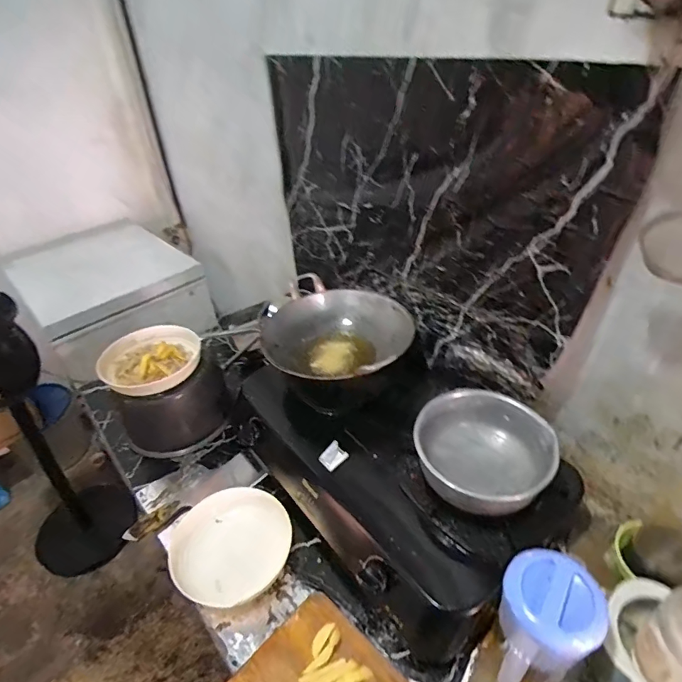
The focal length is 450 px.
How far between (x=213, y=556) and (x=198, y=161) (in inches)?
47.49

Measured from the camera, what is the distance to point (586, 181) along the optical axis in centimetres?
55.3

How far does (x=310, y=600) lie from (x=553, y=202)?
65.2cm

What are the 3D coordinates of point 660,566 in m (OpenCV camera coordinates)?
(0.431, 0.304, 0.602)

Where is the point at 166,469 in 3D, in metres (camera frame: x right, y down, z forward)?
(-0.336, 0.247, 0.857)

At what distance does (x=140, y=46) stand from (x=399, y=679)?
1.583m

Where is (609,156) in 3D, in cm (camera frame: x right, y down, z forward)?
(31.4, -21.6, 52.2)

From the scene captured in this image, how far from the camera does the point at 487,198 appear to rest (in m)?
0.664

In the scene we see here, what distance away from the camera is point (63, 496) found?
161.8cm

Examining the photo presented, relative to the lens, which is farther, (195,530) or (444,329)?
(444,329)

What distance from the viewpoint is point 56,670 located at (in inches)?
47.29

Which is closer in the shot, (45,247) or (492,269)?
(492,269)

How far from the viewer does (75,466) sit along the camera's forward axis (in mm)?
1699

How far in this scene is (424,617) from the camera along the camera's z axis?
23.63 inches

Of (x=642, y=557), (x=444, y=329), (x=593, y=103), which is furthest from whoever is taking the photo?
(x=444, y=329)

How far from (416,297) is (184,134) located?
99.2 cm

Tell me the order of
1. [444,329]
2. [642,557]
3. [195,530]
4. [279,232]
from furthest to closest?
[279,232]
[444,329]
[195,530]
[642,557]

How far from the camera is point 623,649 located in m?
0.525

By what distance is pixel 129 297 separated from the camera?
1221 mm

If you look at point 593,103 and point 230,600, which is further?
point 230,600

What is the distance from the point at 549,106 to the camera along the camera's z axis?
1.802 ft

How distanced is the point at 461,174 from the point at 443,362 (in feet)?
1.134

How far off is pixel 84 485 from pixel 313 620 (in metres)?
1.388
